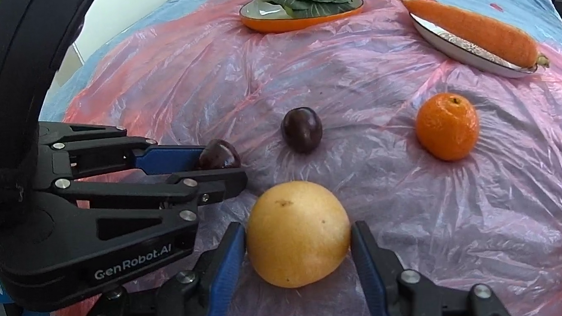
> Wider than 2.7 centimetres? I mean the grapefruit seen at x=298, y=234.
yes
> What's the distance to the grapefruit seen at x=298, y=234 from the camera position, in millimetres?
The depth is 102 millimetres.
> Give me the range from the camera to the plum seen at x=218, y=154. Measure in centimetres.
I'd estimate 15 centimetres.
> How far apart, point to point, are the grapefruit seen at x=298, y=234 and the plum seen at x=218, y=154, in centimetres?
Estimated: 7 centimetres.
